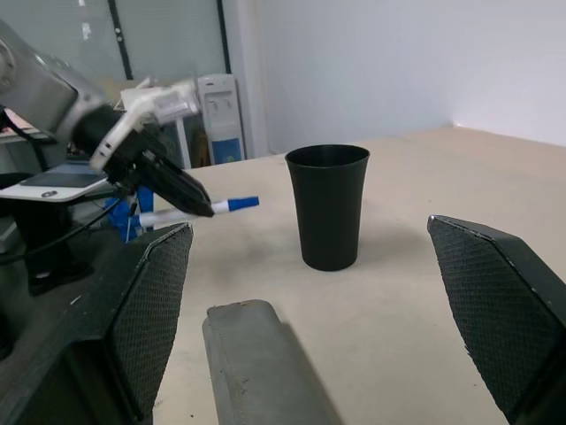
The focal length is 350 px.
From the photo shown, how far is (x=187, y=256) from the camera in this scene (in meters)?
0.10

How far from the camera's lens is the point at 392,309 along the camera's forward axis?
0.995 feet

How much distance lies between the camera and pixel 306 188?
331 mm

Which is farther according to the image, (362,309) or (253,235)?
(253,235)

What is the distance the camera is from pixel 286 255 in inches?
15.73

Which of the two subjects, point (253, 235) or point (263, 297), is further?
point (253, 235)

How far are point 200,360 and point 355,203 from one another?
0.649ft

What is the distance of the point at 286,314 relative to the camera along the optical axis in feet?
1.02

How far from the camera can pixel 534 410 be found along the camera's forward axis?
0.06 metres

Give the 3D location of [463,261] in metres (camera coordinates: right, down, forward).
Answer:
(0.043, 0.012, 0.084)

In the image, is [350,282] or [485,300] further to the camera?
[350,282]

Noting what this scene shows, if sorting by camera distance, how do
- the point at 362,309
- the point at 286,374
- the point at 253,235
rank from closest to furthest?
the point at 286,374 < the point at 362,309 < the point at 253,235

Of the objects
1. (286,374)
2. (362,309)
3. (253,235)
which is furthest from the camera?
(253,235)

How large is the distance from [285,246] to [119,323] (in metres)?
0.36

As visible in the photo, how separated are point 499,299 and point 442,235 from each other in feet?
0.09

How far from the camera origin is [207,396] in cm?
24.0

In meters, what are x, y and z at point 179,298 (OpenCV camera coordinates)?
(-0.026, 0.022, 0.088)

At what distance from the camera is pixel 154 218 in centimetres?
35.8

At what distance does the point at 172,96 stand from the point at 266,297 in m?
0.20

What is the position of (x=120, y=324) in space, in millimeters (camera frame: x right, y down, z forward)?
(-28, 19, 59)

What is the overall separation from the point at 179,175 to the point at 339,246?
17.2cm

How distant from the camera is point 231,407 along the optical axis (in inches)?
7.77

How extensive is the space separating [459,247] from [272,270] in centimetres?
29.8
